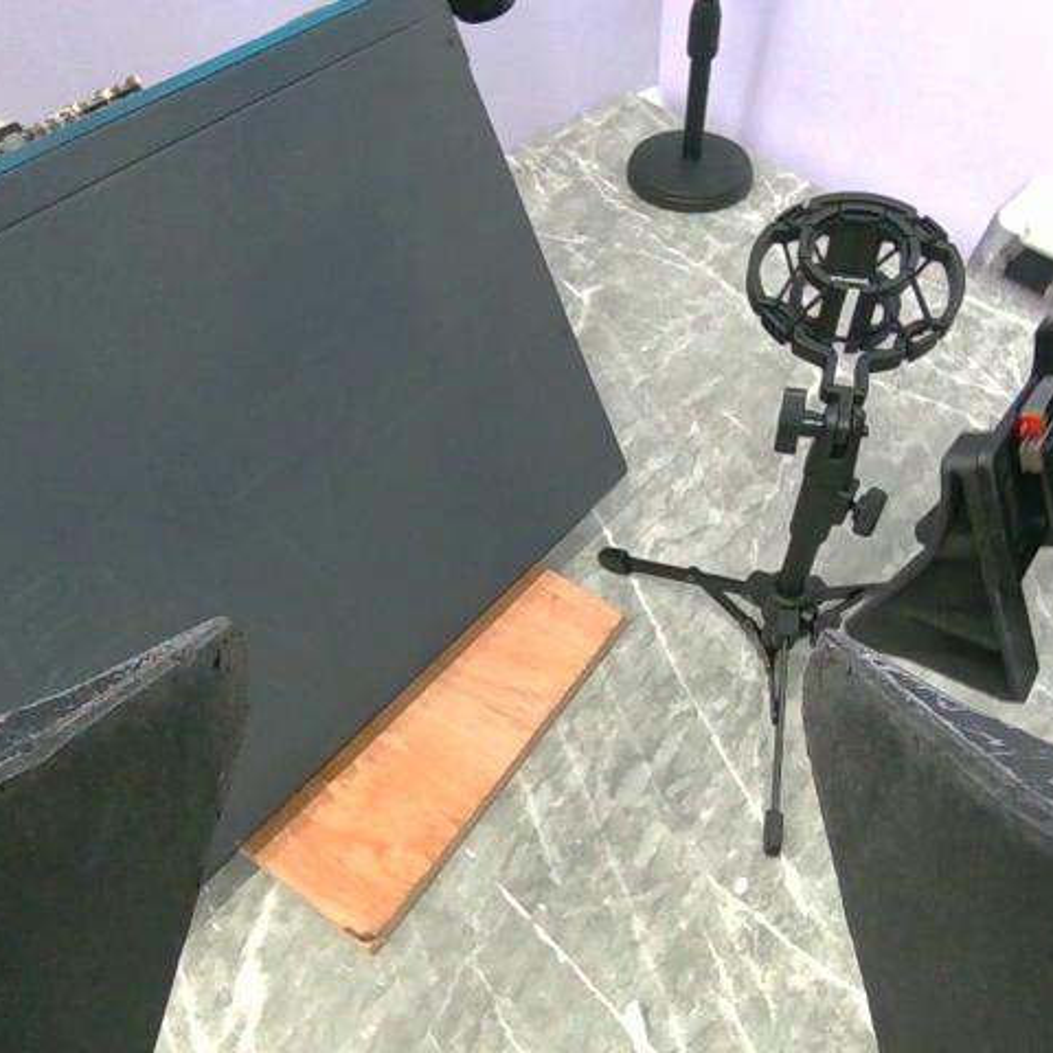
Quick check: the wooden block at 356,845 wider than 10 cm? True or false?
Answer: false
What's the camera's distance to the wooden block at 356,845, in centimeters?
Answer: 45.8 cm
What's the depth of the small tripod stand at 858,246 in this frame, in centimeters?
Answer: 41.7 cm
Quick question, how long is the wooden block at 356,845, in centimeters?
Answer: 21.6 cm
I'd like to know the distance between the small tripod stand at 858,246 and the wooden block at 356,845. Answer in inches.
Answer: 14.3 in
